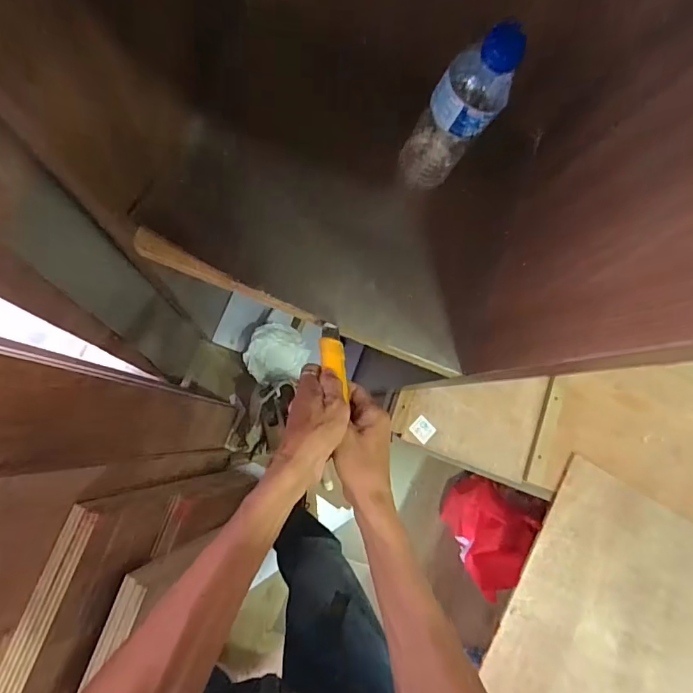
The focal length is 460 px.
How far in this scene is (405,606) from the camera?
0.40 m

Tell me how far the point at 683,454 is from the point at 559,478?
33.0 centimetres

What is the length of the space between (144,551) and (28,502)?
0.31 m

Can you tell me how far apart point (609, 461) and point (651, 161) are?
3.059 feet

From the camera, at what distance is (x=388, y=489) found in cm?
43.9

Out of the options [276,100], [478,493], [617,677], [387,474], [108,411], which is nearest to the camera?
[387,474]

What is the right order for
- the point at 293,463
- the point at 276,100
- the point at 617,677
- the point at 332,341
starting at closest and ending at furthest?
the point at 293,463 < the point at 332,341 < the point at 276,100 < the point at 617,677

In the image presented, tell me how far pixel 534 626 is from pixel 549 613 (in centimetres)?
4.3

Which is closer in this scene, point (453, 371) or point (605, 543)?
point (453, 371)

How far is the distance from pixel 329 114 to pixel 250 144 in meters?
0.11

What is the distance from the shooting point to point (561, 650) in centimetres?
100.6

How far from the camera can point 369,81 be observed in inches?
22.49

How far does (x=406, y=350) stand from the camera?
0.55m

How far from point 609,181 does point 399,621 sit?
41.8cm

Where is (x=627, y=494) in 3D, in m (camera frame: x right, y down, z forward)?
(0.632, 0.332, 1.039)

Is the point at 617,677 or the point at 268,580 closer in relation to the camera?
the point at 617,677

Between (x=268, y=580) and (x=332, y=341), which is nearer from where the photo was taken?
(x=332, y=341)

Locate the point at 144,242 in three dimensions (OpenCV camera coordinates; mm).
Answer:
(-221, -114, 506)

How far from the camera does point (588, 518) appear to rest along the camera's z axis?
3.364 feet

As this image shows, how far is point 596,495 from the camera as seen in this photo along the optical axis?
1023mm

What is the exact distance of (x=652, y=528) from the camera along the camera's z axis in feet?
3.44

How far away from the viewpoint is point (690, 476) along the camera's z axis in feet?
3.60

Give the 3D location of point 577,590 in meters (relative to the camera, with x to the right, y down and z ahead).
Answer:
(0.507, 0.536, 1.014)
